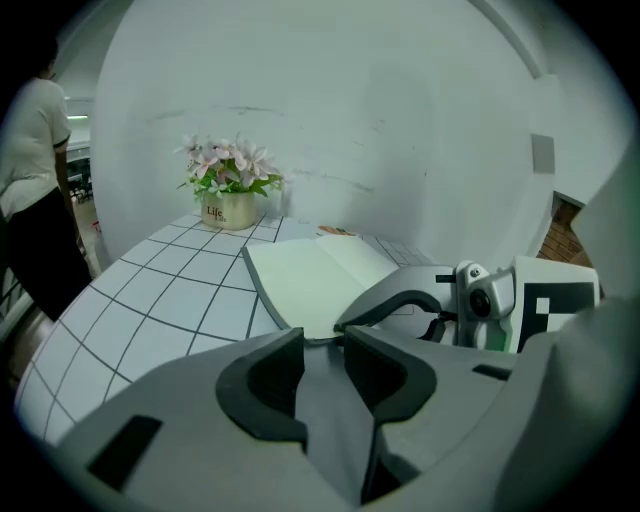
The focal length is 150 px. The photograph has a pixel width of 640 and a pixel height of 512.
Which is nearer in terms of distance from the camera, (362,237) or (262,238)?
(262,238)

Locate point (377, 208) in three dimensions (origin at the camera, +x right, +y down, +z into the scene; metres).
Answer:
(0.182, -0.150, 0.460)

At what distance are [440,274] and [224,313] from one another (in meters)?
0.211

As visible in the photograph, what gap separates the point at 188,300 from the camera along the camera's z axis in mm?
138

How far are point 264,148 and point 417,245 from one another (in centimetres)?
58.9

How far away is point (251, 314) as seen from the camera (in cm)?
15.3

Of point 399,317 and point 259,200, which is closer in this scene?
point 399,317

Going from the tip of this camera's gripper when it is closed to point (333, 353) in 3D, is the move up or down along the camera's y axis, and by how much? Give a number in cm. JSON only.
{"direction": "down", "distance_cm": 4.8}

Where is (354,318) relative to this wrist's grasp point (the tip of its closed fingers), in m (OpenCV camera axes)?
(0.022, 0.004, 0.018)

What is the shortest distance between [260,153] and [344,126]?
0.264 metres

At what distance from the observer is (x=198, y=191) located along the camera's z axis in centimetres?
20.5

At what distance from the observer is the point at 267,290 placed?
18.2 cm

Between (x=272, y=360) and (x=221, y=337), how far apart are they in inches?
3.57

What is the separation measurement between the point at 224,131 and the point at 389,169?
1.642 feet

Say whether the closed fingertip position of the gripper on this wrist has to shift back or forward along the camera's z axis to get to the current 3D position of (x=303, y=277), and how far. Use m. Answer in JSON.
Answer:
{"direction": "forward", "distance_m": 0.106}

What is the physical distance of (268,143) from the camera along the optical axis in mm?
349

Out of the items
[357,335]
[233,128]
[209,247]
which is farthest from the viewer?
[233,128]

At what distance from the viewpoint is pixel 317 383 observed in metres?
0.110

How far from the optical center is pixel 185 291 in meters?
0.146

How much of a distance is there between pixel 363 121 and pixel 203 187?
16.99 inches

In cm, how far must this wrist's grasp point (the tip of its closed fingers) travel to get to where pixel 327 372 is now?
5.8

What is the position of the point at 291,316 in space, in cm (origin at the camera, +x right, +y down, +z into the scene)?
(-3.3, 6.8, 15.8)

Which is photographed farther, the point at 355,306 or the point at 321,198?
the point at 321,198

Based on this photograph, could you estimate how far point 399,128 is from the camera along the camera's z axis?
1.124 ft

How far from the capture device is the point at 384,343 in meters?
0.074

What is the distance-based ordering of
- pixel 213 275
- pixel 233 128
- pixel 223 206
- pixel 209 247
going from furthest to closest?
pixel 233 128 → pixel 223 206 → pixel 209 247 → pixel 213 275

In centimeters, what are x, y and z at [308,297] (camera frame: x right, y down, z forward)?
(-1.6, 5.4, 18.6)
